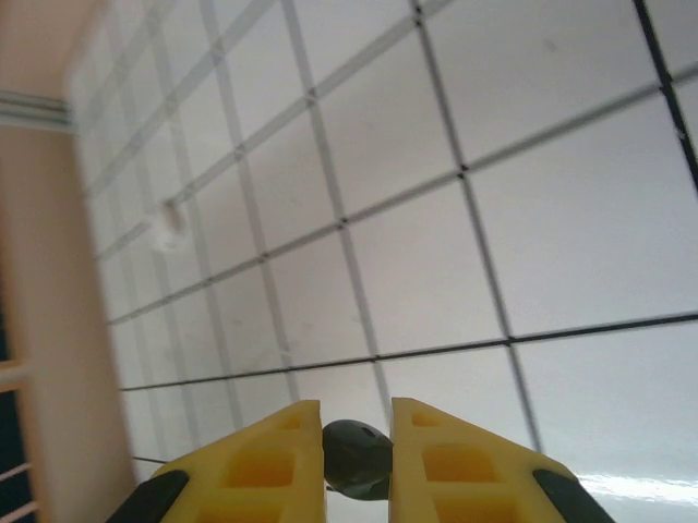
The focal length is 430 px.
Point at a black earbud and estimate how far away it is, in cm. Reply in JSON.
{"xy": [354, 459], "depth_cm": 9.0}
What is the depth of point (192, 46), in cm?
42.9
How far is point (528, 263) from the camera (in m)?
0.23
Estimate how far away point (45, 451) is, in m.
0.62
